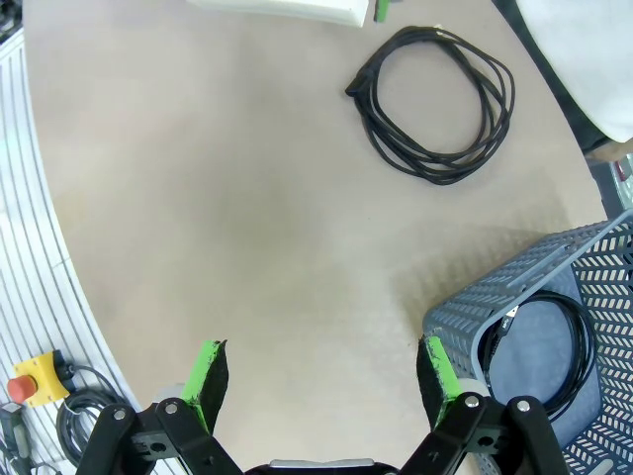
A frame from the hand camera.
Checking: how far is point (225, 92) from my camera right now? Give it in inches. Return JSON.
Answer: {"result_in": 13.1}
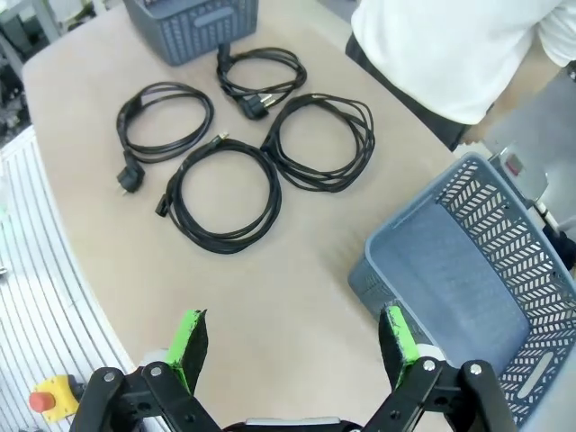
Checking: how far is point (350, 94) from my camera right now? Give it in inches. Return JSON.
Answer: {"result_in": 21.6}
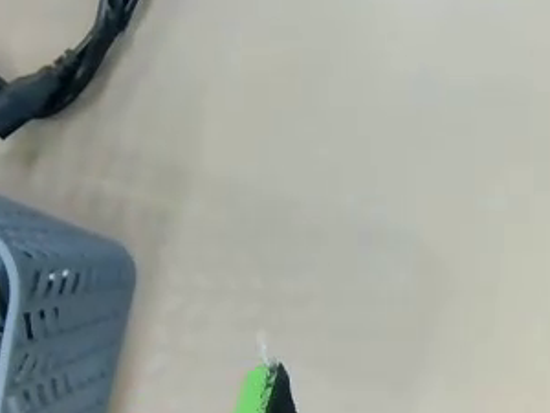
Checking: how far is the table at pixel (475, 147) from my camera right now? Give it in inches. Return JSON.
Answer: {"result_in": 12.5}
